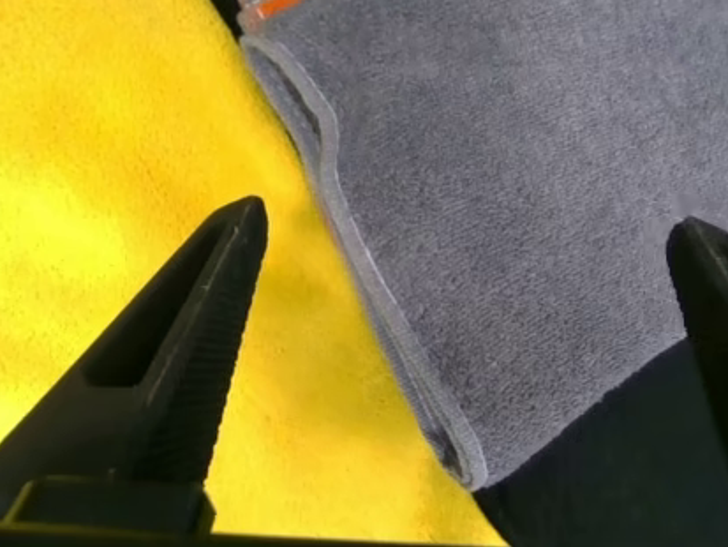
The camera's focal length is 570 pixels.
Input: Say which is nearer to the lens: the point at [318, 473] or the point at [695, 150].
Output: The point at [318, 473] sits closer.
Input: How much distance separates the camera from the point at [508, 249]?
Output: Approximately 202 mm.
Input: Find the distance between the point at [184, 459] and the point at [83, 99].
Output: Best guess: 125 mm.
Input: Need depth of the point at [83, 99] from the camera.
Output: It's about 169 mm away.
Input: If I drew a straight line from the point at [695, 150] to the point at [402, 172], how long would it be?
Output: Estimated: 127 mm.
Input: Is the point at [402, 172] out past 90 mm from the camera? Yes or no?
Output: yes
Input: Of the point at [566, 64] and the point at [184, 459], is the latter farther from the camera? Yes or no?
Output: no
